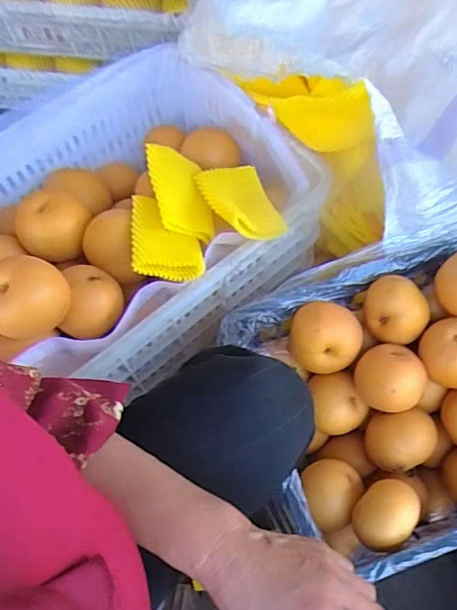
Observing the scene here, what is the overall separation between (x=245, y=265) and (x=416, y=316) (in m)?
0.23

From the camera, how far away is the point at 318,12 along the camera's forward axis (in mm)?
718

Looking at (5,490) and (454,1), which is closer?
(5,490)

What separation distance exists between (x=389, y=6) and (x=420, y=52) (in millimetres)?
72

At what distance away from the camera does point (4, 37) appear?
3.094 feet

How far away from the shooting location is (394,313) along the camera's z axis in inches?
23.63

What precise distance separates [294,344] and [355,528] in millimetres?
230

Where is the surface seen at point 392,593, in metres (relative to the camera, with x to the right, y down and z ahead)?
(0.258, 0.456, 0.701)

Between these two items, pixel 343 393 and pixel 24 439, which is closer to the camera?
pixel 24 439

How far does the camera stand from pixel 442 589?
0.68 meters

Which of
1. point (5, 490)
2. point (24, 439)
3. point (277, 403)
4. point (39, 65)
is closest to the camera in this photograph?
point (5, 490)

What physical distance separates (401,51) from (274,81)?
0.599 ft

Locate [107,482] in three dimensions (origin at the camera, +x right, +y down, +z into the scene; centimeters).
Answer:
(-8.5, 12.8, 34.9)

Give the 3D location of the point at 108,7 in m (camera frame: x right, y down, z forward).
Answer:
(-0.176, -0.445, 0.879)

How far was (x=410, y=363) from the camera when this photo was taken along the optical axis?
578 mm

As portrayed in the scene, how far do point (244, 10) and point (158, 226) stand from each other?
294mm

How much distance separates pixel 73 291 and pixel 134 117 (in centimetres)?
32.6

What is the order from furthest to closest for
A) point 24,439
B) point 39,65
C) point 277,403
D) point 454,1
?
point 39,65
point 454,1
point 277,403
point 24,439

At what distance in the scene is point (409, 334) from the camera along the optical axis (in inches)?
23.96

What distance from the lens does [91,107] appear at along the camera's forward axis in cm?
75.7

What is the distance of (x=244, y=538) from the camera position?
316 mm

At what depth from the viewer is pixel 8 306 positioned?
566 mm

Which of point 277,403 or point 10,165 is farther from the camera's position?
point 10,165
